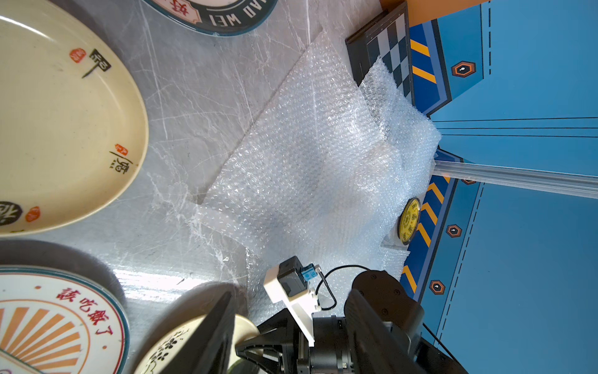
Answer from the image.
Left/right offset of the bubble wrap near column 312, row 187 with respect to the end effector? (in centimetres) Right by 3.5 centimetres
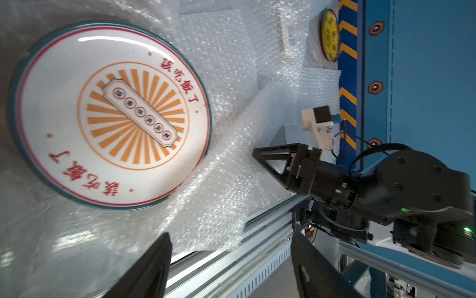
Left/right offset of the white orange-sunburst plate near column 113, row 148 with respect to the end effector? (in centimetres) Left by 12.6 centimetres
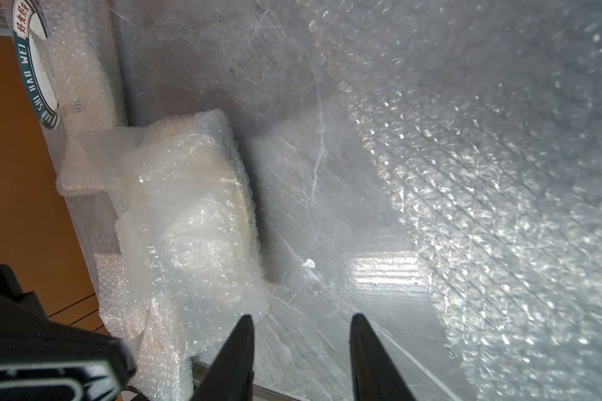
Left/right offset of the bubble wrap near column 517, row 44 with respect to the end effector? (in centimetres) Right by 9.2 centimetres
